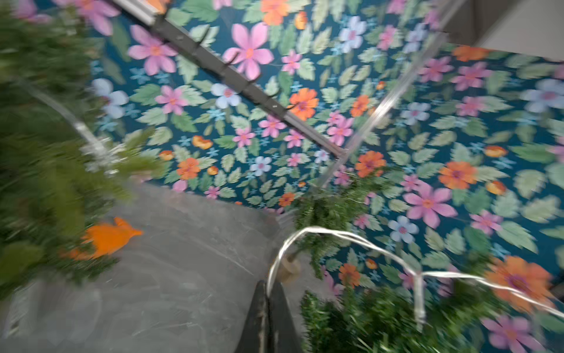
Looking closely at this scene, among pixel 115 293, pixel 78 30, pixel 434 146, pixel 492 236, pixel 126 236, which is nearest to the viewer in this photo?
pixel 78 30

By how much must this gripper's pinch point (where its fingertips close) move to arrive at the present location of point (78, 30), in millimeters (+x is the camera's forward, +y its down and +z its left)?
(95, -184, 187)

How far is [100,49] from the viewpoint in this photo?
426 mm

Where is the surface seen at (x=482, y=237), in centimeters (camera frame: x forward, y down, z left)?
(57.0, 16.0, -60.9)

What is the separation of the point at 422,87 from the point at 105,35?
99.9cm

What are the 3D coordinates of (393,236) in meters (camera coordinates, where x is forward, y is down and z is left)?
(0.738, 0.204, -0.453)

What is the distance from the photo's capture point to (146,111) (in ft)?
1.746

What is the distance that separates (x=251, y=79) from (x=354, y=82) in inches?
15.01

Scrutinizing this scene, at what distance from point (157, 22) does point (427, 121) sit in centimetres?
88.6

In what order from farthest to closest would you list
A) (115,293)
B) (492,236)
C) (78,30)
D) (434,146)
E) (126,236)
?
(434,146), (492,236), (126,236), (115,293), (78,30)

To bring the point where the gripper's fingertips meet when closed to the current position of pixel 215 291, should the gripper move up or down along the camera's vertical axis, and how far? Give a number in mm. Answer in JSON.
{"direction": "down", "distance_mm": 204}

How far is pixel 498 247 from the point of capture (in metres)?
0.543

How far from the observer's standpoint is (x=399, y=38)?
65.6 cm

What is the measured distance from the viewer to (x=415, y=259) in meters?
0.674

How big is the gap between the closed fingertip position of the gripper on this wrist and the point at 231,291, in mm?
471

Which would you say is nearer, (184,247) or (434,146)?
(184,247)

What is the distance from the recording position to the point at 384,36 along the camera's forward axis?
0.636m

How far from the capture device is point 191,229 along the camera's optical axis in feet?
1.857

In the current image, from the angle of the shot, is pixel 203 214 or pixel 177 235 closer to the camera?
pixel 177 235

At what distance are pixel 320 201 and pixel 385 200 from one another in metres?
0.388

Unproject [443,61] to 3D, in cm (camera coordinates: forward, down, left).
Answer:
(73.2, -40.6, -63.5)

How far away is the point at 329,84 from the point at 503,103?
51.4 centimetres

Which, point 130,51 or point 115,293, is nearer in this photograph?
point 115,293

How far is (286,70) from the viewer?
1.955ft

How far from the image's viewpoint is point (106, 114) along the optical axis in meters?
0.502

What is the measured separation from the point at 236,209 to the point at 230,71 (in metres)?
0.449

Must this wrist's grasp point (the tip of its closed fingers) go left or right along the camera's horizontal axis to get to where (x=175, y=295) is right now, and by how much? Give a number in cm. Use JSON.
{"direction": "left", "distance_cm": 20.3}
